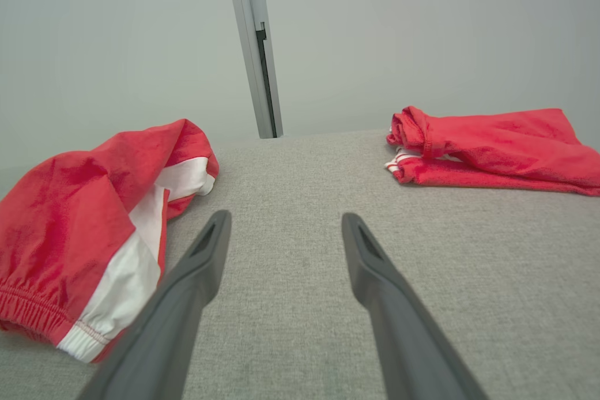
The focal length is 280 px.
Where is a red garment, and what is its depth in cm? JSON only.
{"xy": [53, 271], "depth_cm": 16.4}
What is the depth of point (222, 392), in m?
0.151
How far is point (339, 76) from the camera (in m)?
0.632
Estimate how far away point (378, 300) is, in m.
0.076
